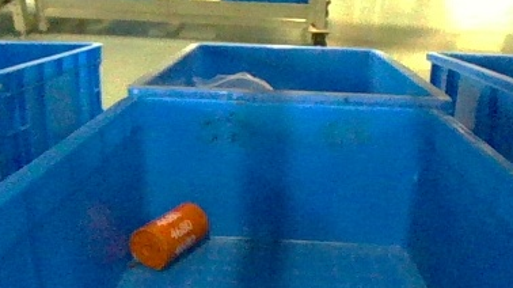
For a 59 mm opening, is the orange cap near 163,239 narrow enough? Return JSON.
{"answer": true}
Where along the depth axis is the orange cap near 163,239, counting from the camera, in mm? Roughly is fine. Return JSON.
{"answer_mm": 534}
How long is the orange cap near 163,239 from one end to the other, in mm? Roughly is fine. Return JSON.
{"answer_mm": 90}
